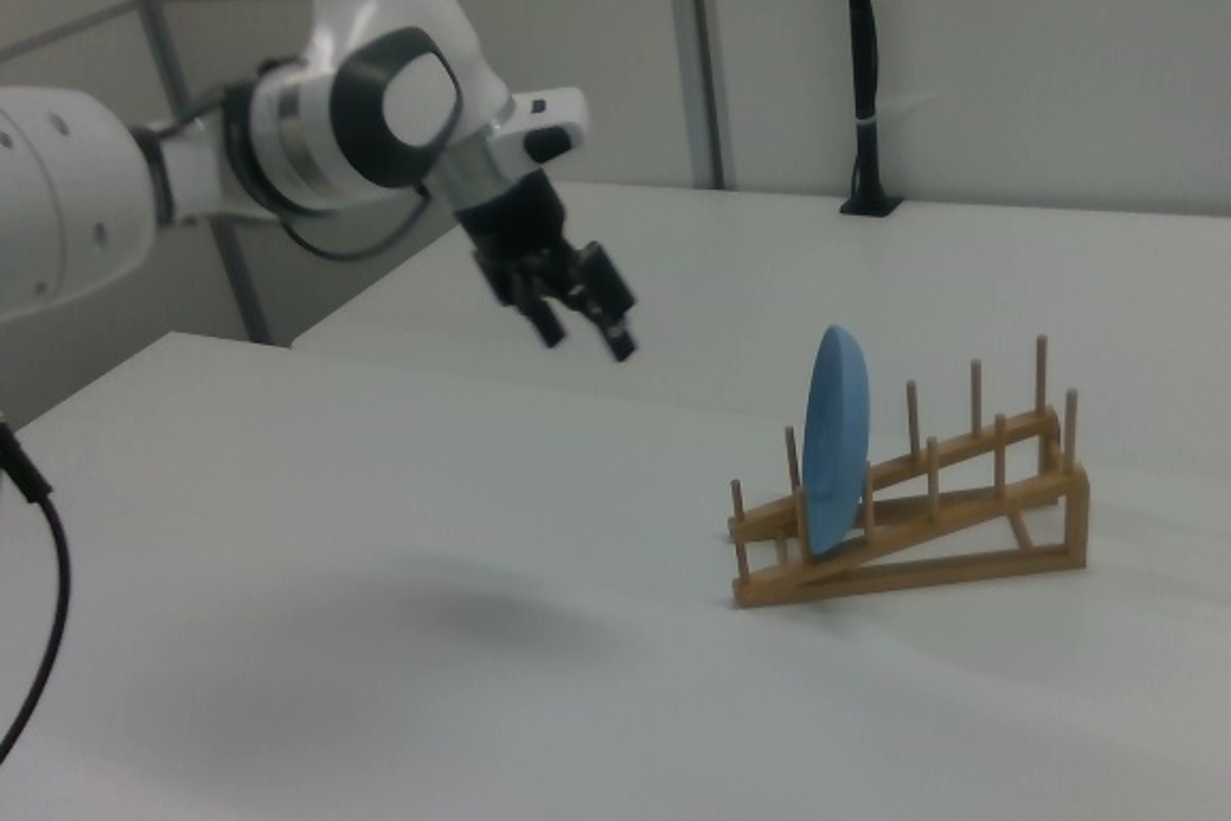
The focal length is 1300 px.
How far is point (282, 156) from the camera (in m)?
0.825
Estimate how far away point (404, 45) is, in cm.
82.7
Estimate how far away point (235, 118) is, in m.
0.840
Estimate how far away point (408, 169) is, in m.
0.831
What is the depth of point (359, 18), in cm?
82.2
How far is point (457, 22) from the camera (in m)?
0.877
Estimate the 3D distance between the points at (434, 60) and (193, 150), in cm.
16.5
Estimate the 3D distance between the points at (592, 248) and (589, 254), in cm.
0.6
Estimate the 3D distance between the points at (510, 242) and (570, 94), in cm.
11.4
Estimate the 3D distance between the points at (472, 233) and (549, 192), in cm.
6.5
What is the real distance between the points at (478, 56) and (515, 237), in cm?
12.9
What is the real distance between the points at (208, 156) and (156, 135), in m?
0.040
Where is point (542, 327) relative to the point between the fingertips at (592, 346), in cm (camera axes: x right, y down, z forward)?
-4.2, -1.8, 1.6
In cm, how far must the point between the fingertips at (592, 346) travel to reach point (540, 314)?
5.3
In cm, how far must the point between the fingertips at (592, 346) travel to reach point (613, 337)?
5.5
